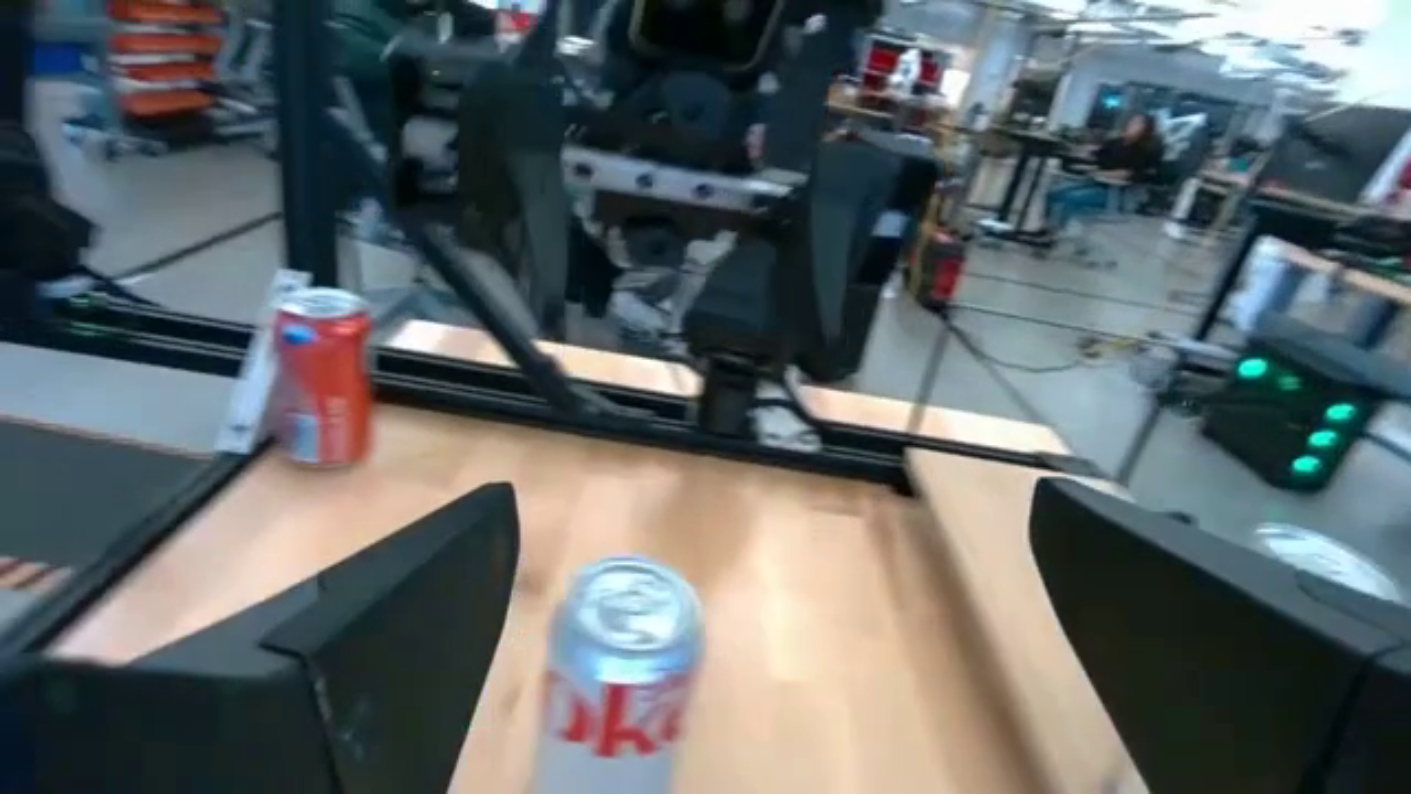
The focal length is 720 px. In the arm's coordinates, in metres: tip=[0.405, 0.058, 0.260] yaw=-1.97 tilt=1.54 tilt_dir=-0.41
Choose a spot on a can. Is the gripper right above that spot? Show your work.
Can: at (625, 640)
Spot straight below the gripper: below the image
Offset right in the image: about -0.017 m
Offset up in the image: about 0.119 m
Image right, in the arm's axes = (cos(yaw), sin(yaw)) = (cos(-1.97), sin(-1.97)) = (-0.389, -0.921)
Image up, in the arm's axes = (-sin(yaw), cos(yaw)) = (0.921, -0.389)
Move = offset right * image right + offset up * image up = -0.017 * (-0.389, -0.921) + 0.119 * (0.921, -0.389) = (0.116, -0.031) m
Goal = tip + move = (0.405, 0.058) + (0.116, -0.031) = (0.521, 0.027) m
Length of the move = sqrt(0.116^2 + (-0.031)^2) = 0.120 m
Lined up (within 0.02 m)? 0.120 >= 0.02, so no
